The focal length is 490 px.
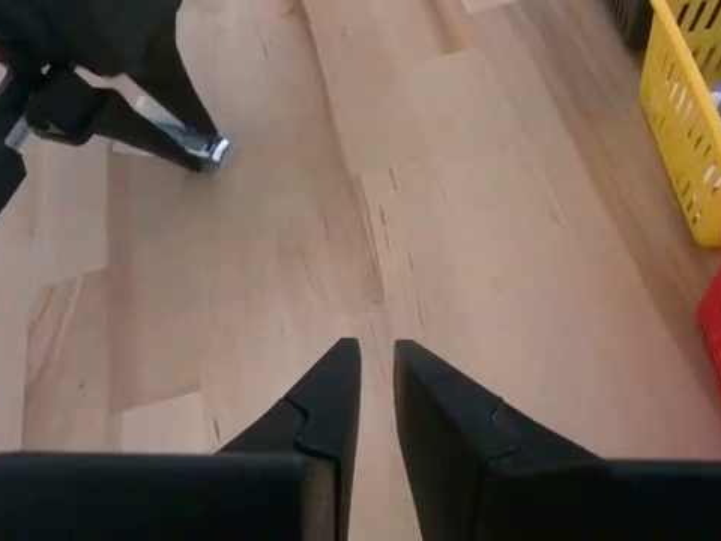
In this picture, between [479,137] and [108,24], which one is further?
[479,137]

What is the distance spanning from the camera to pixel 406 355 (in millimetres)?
95

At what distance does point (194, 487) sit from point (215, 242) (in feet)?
0.746

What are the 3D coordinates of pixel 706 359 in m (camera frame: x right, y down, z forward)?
(0.138, 0.036, 0.199)

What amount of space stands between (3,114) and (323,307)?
149 mm

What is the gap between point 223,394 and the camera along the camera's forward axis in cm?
21.6

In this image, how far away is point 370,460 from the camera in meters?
0.198

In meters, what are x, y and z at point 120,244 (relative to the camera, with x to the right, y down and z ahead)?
(-0.130, -0.014, 0.257)

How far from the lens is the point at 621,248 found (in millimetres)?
222

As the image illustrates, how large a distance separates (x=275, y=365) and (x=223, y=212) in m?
0.090

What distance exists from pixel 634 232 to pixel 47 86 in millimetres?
255

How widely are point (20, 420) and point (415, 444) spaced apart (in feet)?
0.735

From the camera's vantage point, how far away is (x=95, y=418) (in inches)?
8.61

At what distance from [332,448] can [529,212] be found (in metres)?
0.199

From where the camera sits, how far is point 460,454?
6.6cm

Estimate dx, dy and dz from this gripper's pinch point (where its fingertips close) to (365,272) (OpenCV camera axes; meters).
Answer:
(-0.003, -0.018, 0.123)

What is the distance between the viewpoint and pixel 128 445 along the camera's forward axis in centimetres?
21.2

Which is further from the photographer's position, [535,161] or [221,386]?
[535,161]

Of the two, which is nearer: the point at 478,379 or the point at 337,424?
the point at 337,424

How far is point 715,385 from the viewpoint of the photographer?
194mm

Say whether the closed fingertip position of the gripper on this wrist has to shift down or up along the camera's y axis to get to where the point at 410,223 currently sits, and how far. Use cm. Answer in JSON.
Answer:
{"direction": "up", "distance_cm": 4.2}

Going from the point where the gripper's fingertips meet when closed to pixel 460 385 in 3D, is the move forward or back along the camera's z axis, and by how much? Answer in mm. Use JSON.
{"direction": "back", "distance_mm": 28}

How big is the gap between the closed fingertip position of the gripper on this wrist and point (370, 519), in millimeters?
112

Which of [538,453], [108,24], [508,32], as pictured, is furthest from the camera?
[508,32]

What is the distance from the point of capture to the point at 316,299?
0.753 ft

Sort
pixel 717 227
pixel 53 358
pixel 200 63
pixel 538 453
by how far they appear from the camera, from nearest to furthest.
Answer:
pixel 538 453 → pixel 717 227 → pixel 53 358 → pixel 200 63

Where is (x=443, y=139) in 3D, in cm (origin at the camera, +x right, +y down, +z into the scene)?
(4.3, -6.9, 25.7)
